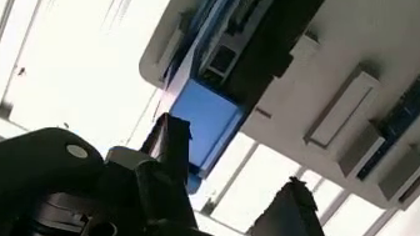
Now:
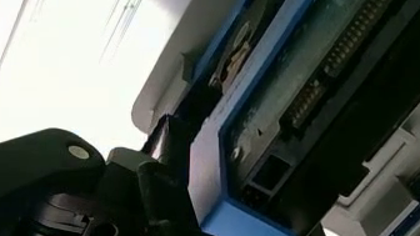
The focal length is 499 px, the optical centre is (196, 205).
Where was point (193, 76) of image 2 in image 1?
[188, 29]
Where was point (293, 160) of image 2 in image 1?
[238, 50]
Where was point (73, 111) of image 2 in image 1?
[89, 67]
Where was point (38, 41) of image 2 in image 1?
[59, 6]
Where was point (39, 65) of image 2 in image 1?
[60, 27]
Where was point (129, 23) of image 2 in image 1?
out of view
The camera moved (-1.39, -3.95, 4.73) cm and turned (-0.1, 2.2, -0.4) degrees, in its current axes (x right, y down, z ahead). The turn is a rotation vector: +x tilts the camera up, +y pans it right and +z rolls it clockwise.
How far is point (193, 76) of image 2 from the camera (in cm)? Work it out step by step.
In image 1: (188, 29)
Lens distortion: small
Without the rotation = (188, 29) rotated by (0.1, -2.2, 0.4) degrees = (170, 28)
Disparity in y = 28 − 76 = -48 px
Pixels from centre = 28 − 205 = -177 px
Depth = (focal length × move down − pixels from centre × move ahead) / disparity = (499 × (-3.95) − (-177) × 4.73) / (-48) = (-1971.05 − (-837.21)) / (-48) = -1133.84 / (-48) = 23.6 cm
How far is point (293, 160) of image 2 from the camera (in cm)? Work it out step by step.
In image 1: (238, 50)
Lens distortion: small
Without the rotation = (238, 50) rotated by (0.1, -2.2, 0.4) degrees = (220, 50)
Disparity in y = 50 − 160 = -110 px
Pixels from centre = 50 − 205 = -155 px
Depth = (focal length × move down − pixels from centre × move ahead) / disparity = (499 × (-3.95) − (-155) × 4.73) / (-110) = (-1971.05 − (-733.15)) / (-110) = -1237.9 / (-110) = 11.3 cm
